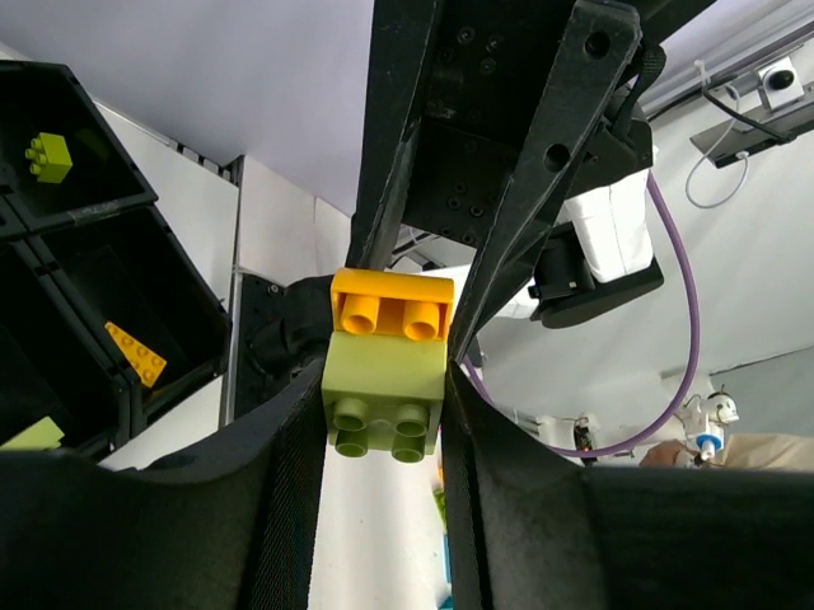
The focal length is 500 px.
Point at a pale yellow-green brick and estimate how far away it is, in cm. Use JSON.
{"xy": [383, 392], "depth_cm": 12.6}
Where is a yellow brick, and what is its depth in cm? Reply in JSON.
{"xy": [391, 305], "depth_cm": 13.7}
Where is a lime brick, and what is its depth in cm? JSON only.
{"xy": [50, 154], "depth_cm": 43.8}
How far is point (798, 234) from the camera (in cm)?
122.5
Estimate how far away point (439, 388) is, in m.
0.128
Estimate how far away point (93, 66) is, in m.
0.547
